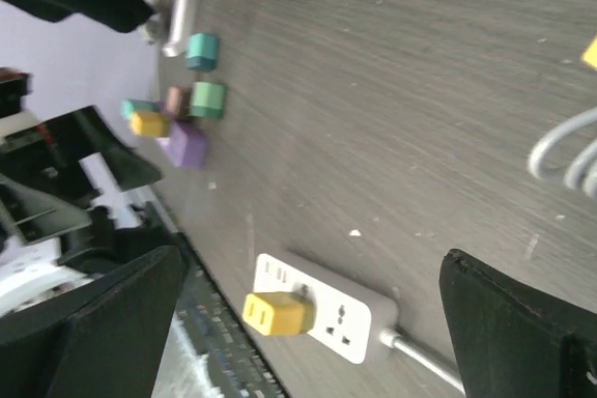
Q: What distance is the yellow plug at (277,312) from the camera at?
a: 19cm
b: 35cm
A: b: 35cm
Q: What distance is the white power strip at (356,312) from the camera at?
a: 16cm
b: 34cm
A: b: 34cm
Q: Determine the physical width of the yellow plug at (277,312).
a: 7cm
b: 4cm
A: b: 4cm
